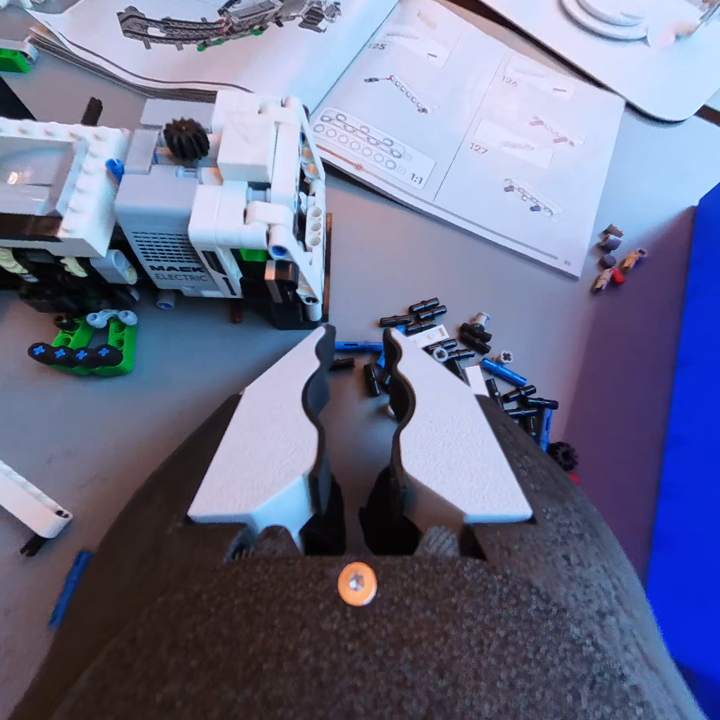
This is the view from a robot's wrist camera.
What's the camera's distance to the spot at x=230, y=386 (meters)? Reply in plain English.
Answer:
The spot at x=230, y=386 is at a depth of 0.151 m.
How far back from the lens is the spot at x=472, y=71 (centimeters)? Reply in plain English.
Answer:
The distance from the camera to the spot at x=472, y=71 is 23.3 cm.
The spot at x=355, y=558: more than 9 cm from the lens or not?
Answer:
No.
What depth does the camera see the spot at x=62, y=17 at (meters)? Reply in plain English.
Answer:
The spot at x=62, y=17 is at a depth of 0.212 m.
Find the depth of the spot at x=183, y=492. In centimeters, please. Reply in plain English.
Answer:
The spot at x=183, y=492 has a depth from the camera of 6.7 cm.
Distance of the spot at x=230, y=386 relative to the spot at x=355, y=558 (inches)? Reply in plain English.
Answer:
distance from the spot at x=355, y=558 to the spot at x=230, y=386 is roughly 4.6 in
